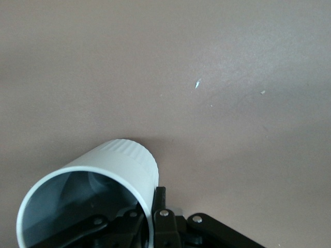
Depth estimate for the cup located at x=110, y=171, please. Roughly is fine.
Depth: 12 cm.
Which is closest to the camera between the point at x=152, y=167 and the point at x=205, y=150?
The point at x=152, y=167 is the nearer one.
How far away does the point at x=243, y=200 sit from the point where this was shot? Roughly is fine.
Somewhere near 21 cm.
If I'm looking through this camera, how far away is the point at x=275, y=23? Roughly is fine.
About 20 cm.
